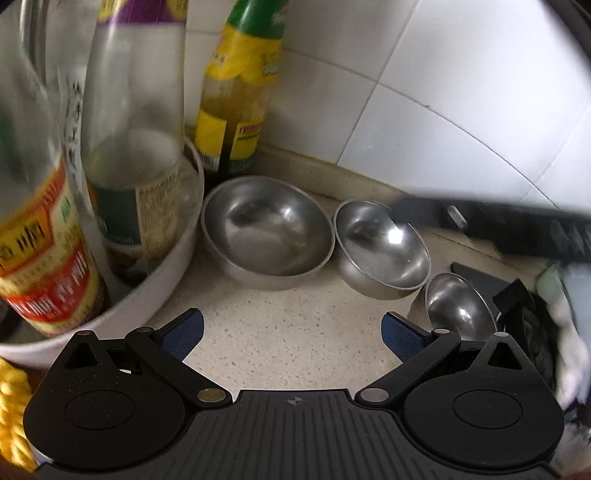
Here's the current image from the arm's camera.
1. Guess how far the white round rack at (x=173, y=273) is from the lens. Use a full sentence.
The white round rack at (x=173, y=273) lies at roughly 7.3 inches from the camera.
2. Please report the distance between the lens and the surface at (x=310, y=373). Use a full sentence.
The distance between the lens and the surface at (x=310, y=373) is 8.3 inches.
3. Could you estimate how far the black stove at (x=524, y=313) is from the camera? Use a full sentence.
In this image, the depth of the black stove at (x=524, y=313) is roughly 10.6 inches.
4. Check whether the distance from the camera to the surface at (x=300, y=227) is below 20 inches. True or false?
True
